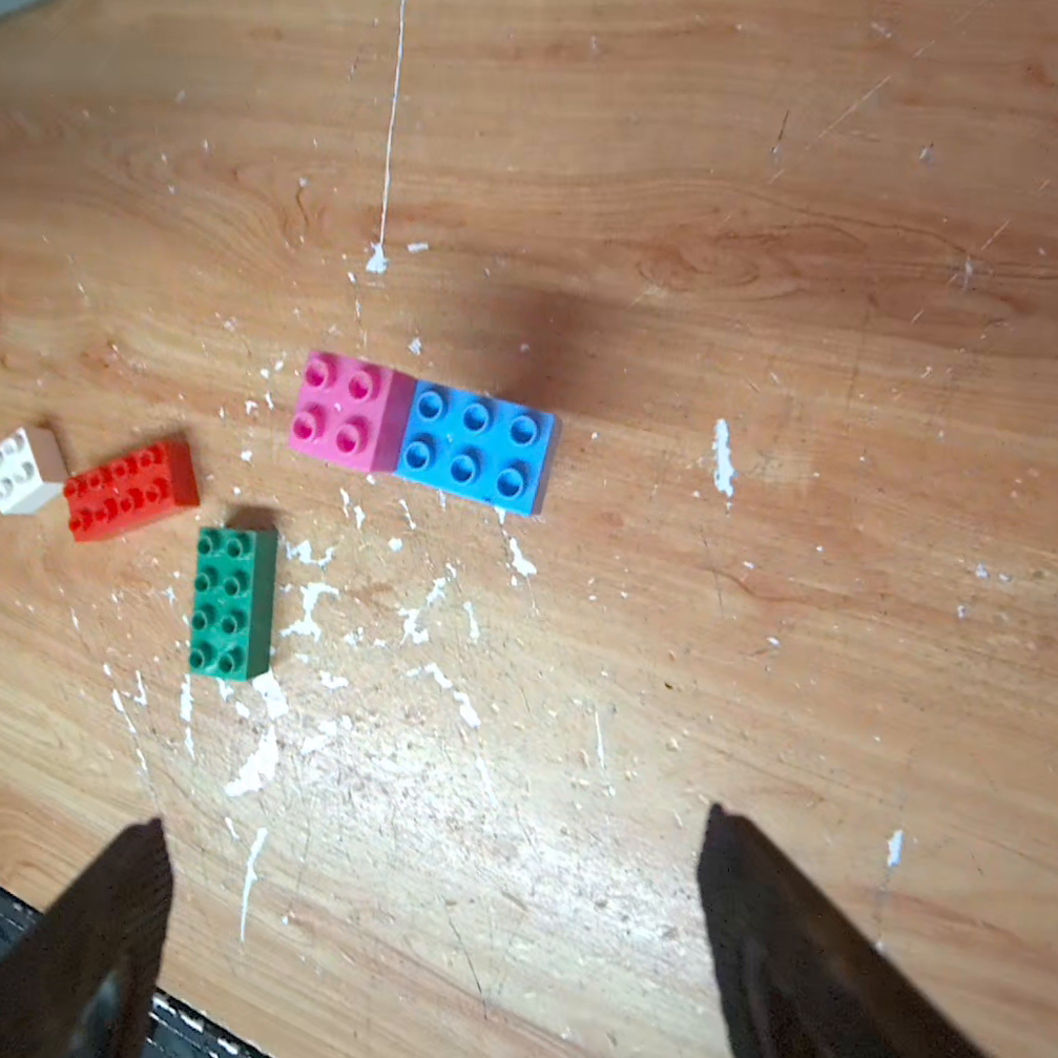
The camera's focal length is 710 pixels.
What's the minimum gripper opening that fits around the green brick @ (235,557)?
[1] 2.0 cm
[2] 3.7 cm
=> 2
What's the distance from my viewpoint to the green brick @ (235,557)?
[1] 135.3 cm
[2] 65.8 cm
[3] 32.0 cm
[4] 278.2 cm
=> 3
